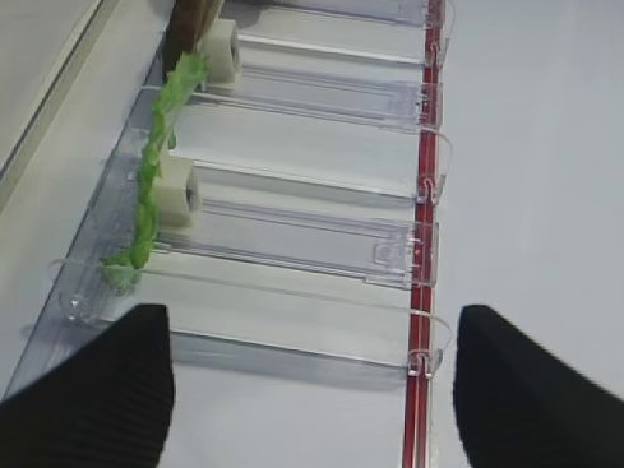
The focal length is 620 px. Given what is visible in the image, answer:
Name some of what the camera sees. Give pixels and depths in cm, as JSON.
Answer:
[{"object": "lettuce", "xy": [156, 165], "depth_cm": 23.9}]

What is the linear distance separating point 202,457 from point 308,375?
58 mm

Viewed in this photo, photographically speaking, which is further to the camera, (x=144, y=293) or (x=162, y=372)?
(x=144, y=293)

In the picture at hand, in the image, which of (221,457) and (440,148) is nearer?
(221,457)

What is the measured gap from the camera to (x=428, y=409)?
11.45 inches

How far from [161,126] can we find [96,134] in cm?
14.8

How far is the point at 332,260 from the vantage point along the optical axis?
333 mm

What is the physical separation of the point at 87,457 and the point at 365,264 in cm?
25.7

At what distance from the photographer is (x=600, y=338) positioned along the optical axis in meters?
0.315

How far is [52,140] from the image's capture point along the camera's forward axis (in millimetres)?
370

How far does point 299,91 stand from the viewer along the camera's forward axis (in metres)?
0.405

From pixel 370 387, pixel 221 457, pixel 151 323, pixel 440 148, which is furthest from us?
pixel 440 148

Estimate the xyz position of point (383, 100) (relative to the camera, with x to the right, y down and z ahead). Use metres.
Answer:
(0.047, -0.088, 0.404)

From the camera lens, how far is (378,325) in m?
0.313

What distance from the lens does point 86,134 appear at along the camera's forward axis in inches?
14.75

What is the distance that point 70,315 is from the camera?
308 mm

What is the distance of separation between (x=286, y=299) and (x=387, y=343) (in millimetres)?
55

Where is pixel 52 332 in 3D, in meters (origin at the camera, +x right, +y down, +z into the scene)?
(-0.123, 0.047, 0.303)
